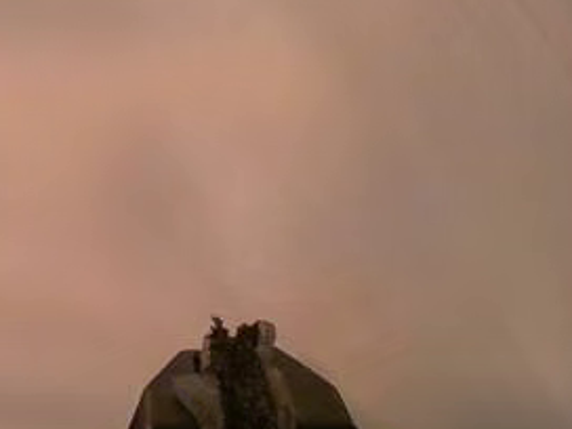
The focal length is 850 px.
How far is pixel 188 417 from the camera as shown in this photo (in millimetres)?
82

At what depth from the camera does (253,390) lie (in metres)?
0.089

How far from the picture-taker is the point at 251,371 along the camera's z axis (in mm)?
93

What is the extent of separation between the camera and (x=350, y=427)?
0.273ft

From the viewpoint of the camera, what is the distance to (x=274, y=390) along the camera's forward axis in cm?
8.8

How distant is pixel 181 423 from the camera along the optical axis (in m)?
0.081

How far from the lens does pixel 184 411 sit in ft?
0.273
